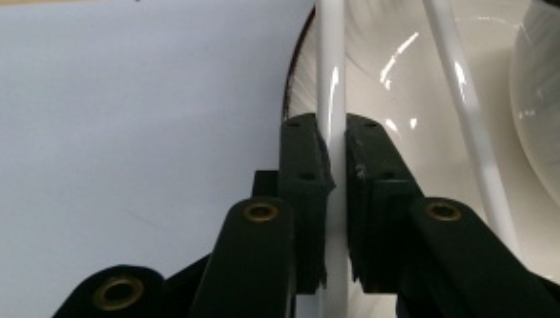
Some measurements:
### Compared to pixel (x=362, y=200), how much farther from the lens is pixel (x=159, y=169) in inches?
2.4 inches

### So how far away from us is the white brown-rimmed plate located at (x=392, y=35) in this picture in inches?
5.9 inches

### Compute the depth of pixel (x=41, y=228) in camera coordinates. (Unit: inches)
5.3 inches

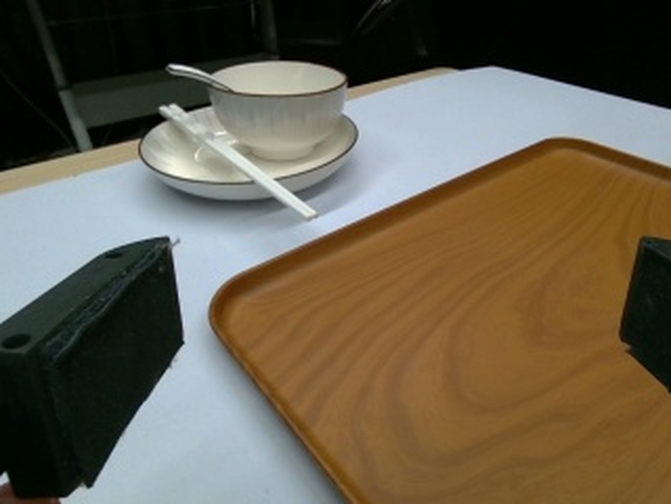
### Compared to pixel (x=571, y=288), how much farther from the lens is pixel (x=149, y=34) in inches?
51.3 inches

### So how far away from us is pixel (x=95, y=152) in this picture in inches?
19.7 inches

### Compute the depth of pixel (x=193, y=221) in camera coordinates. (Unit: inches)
13.4 inches

